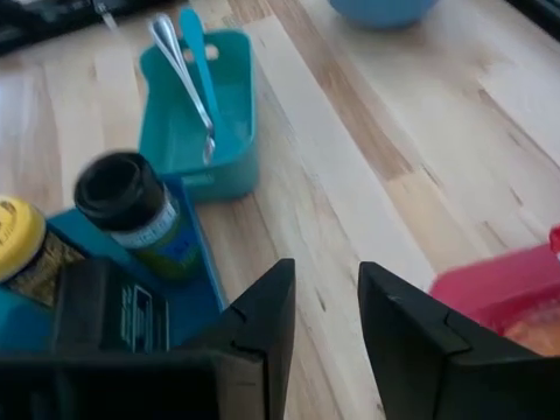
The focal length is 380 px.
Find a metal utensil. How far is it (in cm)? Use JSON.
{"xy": [161, 27], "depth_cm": 34.7}
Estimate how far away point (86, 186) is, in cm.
20.6
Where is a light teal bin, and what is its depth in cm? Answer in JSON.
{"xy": [221, 180], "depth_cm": 28.7}
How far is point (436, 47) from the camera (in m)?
0.382
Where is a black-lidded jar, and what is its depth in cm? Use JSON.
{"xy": [125, 202], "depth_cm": 19.9}
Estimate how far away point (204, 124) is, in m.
0.365
